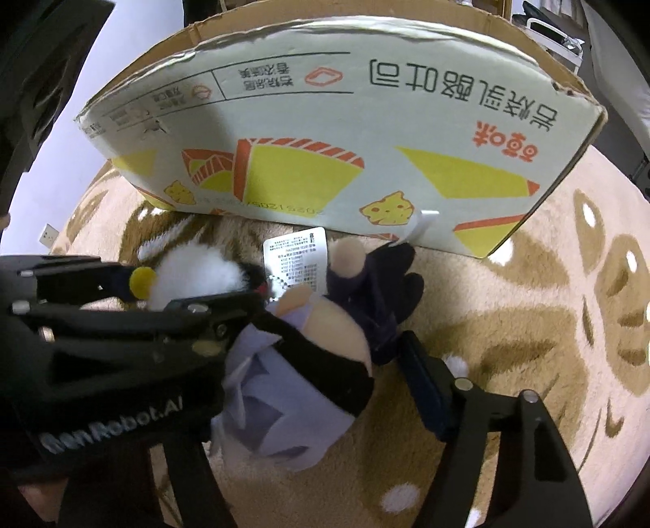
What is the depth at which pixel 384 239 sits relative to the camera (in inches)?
5.21

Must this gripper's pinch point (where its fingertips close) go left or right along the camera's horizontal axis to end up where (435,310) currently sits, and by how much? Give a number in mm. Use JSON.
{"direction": "right", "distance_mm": 56}

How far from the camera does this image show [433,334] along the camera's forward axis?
0.370ft

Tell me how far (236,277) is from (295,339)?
0.252ft

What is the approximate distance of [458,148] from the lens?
6.5 centimetres

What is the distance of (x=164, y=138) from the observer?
0.086 metres

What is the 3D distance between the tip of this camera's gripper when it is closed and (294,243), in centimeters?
5.6

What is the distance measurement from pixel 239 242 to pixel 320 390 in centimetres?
11.2

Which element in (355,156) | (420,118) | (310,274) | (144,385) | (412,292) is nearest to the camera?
(144,385)

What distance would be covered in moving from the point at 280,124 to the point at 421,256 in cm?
9.7

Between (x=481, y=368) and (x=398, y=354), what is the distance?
4.8 centimetres

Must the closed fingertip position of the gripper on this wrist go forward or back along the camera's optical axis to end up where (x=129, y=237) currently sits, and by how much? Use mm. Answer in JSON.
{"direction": "forward", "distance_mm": 39}

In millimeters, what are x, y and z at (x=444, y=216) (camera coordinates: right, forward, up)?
(53, 100, 24)

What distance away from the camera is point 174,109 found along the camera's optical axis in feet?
0.225

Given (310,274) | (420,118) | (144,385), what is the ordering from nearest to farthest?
(144,385)
(420,118)
(310,274)

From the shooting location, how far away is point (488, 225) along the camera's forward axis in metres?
0.096

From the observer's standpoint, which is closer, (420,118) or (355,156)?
(420,118)

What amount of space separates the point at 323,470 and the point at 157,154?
0.179 metres

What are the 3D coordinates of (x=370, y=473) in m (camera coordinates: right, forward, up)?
(0.022, 0.090, -0.099)

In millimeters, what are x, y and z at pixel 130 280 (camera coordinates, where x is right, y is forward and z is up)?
(-94, 95, -5)

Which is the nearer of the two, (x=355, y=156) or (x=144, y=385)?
(x=144, y=385)

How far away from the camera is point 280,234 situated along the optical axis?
0.482 feet

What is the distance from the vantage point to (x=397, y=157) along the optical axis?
7.7cm

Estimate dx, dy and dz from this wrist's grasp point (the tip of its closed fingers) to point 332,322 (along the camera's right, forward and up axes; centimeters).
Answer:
(0.1, -5.4, 2.0)

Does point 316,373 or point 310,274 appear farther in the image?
point 310,274

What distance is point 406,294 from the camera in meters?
0.104

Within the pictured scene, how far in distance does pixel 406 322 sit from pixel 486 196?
0.070m
